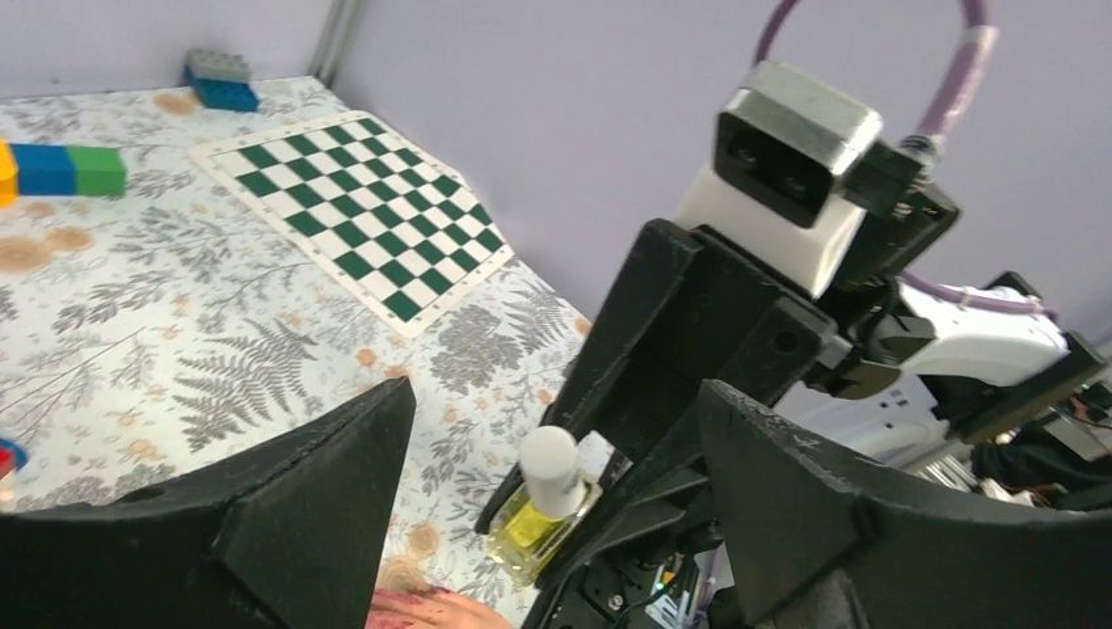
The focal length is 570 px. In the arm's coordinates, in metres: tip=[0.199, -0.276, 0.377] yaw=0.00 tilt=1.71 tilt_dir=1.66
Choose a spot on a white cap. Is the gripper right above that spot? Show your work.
White cap: at (551, 461)
Where the gripper would land: below the image
Offset right in the image ≈ 0.008 m
Offset up in the image ≈ -0.011 m (as if seen from straight overhead; perspective puts the point's pixel above the landing spot)
Image right, in the arm's axes = (cos(yaw), sin(yaw)) = (cos(0.00), sin(0.00)) = (1.000, 0.000)
Image up, in the arm's axes = (-sin(yaw), cos(yaw)) = (0.000, 1.000)
Move = offset right * image right + offset up * image up = 0.008 * (1.000, 0.000) + (-0.011) * (0.000, 1.000) = (0.008, -0.011) m
Goal = tip + move = (0.199, -0.276) + (0.008, -0.011) = (0.207, -0.287) m
Length of the move = sqrt(0.008^2 + (-0.011)^2) = 0.014 m
Lined up (within 0.02 m)? 0.014 < 0.02, so yes
